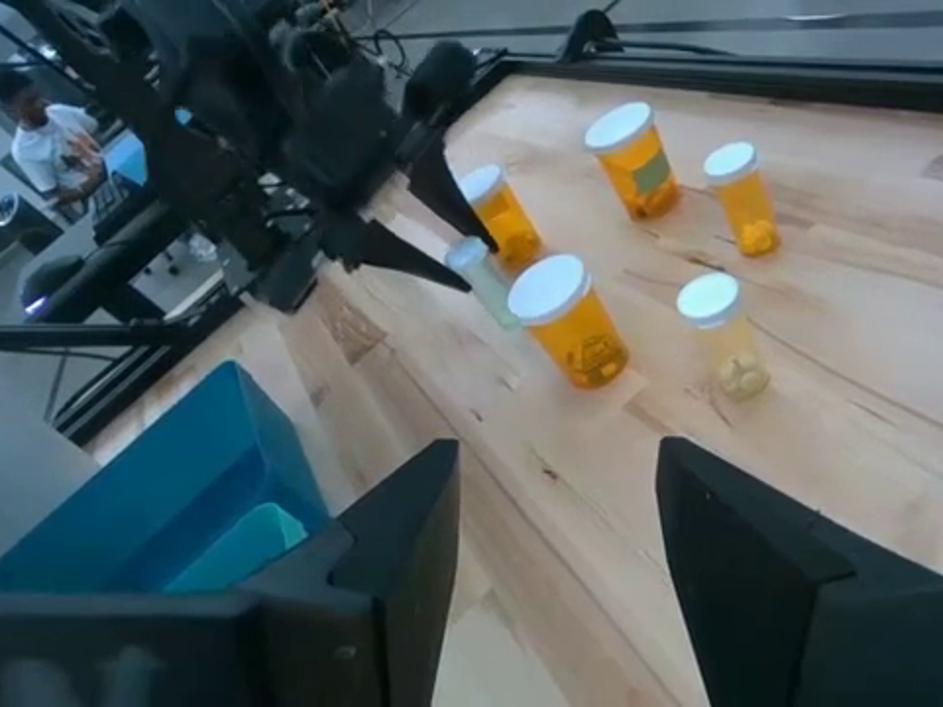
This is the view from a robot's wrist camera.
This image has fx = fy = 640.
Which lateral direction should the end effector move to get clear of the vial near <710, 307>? Left
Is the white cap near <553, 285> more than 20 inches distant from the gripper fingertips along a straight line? No
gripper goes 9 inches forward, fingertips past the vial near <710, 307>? Yes
